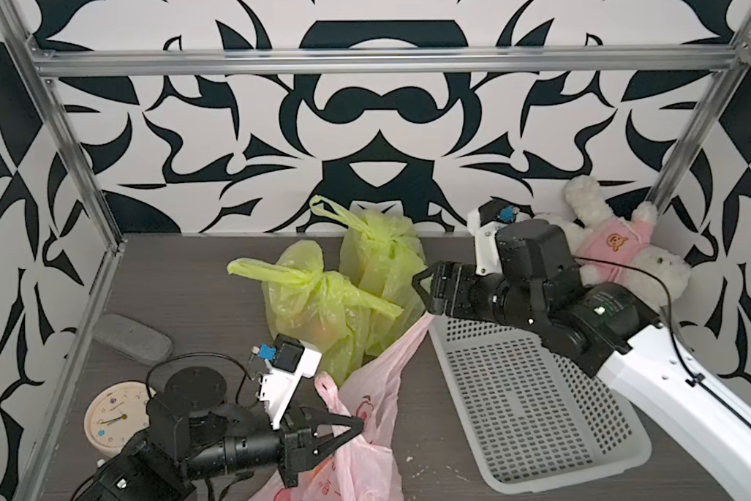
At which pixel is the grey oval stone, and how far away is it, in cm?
(148, 346), 100.8 cm
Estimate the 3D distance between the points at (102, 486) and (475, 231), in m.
0.487
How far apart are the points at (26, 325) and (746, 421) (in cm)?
102.2
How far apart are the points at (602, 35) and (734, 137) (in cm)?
30.1
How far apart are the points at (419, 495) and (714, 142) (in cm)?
83.8
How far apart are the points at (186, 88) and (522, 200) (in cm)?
72.5
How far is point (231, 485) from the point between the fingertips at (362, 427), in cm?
15.7
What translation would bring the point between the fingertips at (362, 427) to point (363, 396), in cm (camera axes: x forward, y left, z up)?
18.4, -0.5, 0.0
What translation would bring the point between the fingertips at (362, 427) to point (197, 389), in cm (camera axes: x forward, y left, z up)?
-11.5, 15.5, 6.3
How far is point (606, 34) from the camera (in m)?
0.935
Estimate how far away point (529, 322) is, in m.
0.585
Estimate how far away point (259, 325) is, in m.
1.050
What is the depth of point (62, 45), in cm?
94.4
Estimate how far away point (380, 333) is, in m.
0.980
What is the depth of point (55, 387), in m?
1.044
